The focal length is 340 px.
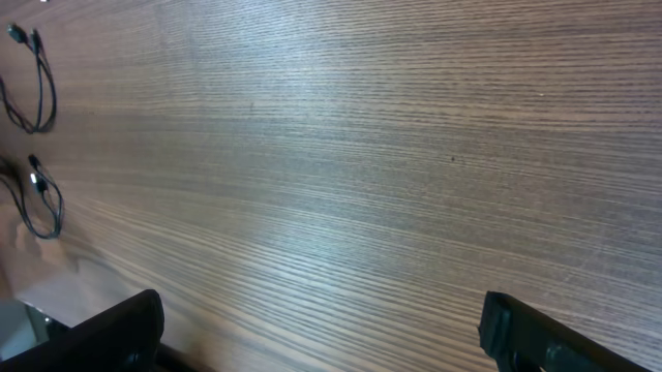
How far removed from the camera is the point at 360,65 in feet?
0.78

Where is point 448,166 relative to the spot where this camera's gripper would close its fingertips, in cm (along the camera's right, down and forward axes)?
(8.3, -4.8, 13.5)

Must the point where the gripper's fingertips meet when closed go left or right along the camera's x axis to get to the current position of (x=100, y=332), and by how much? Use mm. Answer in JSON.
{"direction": "left", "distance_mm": 47}

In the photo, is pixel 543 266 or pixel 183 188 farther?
pixel 183 188

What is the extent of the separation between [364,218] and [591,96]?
164 millimetres

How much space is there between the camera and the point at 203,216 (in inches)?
14.24

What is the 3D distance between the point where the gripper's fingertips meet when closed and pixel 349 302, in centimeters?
22.0

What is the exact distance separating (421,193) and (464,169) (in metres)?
0.03

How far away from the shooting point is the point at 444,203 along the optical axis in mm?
237

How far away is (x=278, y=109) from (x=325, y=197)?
8.4cm

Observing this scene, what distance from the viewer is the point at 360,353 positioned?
31.4 cm

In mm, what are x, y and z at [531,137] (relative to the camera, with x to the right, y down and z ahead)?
(124, -29, 202)

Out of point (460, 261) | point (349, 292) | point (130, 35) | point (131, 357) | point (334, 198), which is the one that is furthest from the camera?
point (130, 35)

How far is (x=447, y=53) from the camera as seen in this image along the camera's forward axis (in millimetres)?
210

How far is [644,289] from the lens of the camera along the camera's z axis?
197mm

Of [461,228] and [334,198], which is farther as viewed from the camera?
[334,198]

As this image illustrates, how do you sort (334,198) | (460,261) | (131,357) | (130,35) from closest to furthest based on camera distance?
1. (131,357)
2. (460,261)
3. (334,198)
4. (130,35)

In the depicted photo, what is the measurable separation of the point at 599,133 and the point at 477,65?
0.08 meters

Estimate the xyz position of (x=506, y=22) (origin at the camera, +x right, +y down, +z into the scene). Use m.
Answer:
(0.103, -0.094, 0.192)

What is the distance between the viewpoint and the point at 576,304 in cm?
21.6

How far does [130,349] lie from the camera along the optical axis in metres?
0.08

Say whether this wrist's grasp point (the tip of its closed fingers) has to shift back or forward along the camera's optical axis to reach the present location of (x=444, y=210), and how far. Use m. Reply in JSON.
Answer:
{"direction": "forward", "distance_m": 0.144}

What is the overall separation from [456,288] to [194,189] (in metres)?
0.27

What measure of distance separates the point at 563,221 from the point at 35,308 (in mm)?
937

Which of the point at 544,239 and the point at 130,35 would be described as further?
the point at 130,35

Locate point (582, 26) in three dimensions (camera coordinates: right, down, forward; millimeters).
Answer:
(136, -85, 177)

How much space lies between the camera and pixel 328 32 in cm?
24.2
